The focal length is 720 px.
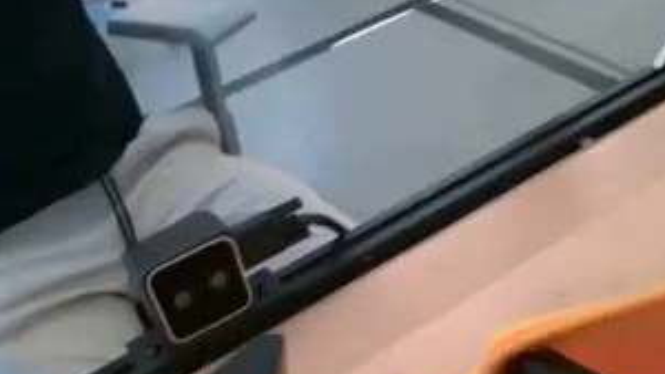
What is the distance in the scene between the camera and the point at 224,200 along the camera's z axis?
0.815 m

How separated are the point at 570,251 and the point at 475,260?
45mm

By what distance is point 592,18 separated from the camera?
84.58 inches

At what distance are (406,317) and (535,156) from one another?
13.2 cm

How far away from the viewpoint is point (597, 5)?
2.204m

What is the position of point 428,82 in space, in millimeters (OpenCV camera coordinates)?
(261, -278, 2014)

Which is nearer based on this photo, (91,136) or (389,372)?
(389,372)

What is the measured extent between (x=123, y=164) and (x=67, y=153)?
0.072 m

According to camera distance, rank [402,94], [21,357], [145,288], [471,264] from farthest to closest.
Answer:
[402,94] → [21,357] → [471,264] → [145,288]

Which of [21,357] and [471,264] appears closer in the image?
[471,264]

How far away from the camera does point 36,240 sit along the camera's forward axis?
753 mm

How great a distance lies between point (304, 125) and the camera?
195.7 cm

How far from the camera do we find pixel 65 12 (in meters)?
0.784

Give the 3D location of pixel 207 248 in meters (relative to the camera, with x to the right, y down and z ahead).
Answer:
(-0.054, 0.027, 0.309)

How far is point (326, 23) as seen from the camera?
241.0 cm

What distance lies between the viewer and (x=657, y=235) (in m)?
0.348

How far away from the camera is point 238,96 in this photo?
7.040 ft

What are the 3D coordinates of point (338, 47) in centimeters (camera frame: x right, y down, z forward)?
(1.5, -42.3, 228.1)

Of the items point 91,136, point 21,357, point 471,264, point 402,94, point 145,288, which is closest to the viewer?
point 145,288

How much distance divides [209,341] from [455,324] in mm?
113

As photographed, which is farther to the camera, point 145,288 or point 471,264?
point 471,264

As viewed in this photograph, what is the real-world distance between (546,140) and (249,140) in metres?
1.568

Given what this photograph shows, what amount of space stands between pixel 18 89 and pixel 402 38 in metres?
1.644
